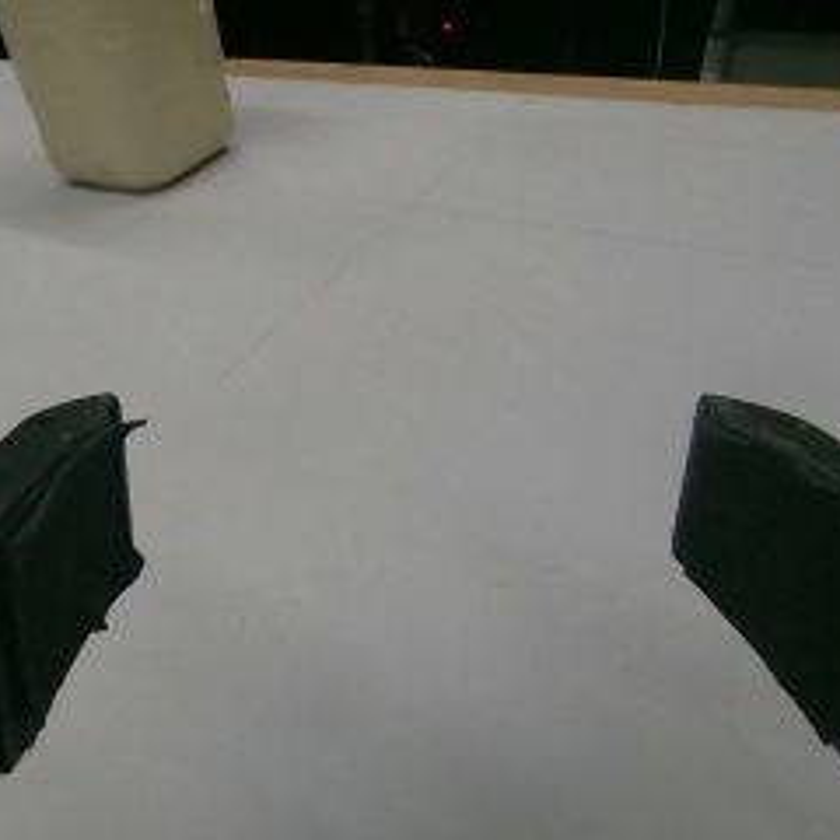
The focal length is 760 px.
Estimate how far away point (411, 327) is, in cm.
25.9
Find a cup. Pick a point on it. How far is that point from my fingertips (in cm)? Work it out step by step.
Where the fingertips would meet: pixel (401, 478), depth ≈ 11.2 cm
Cup: pixel (113, 85), depth ≈ 33.8 cm
Forward = object depth - fingertip depth = 33.8 - 11.2 = 22.6 cm
Right of the fingertips ≈ -11.0 cm
Down from the fingertips ≈ -15.9 cm
Straight-line distance = sqrt(forward^2 + right^2 + down^2) = sqrt(22.6^2 + (-11.0)^2 + (-15.9)^2) = 29.7 cm
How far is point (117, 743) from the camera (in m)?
0.156
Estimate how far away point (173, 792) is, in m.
0.147
